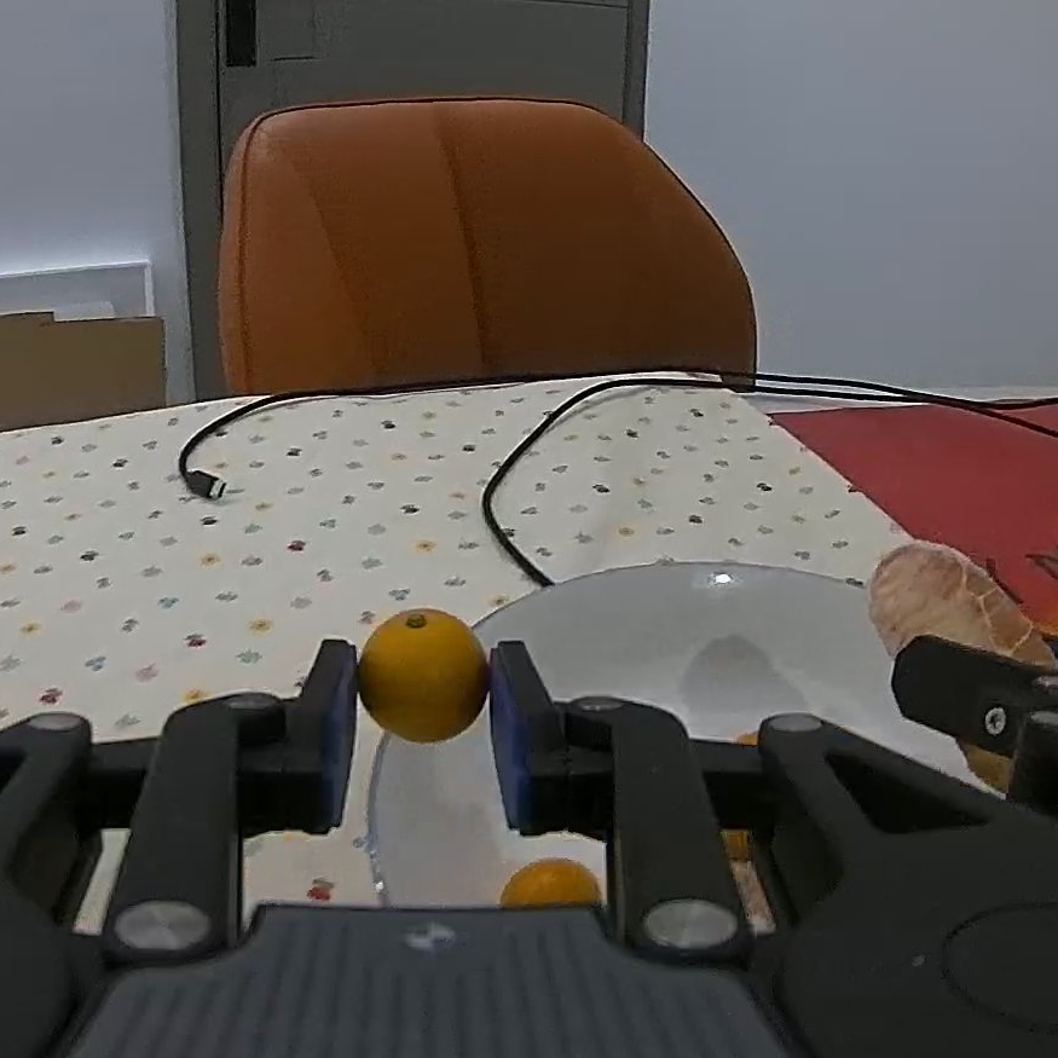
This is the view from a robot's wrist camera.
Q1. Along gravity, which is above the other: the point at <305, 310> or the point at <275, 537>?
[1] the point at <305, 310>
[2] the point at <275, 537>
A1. [1] the point at <305, 310>

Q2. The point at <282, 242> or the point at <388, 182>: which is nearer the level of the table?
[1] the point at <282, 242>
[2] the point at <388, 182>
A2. [1] the point at <282, 242>

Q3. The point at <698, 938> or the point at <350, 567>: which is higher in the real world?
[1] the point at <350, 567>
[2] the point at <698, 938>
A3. [2] the point at <698, 938>

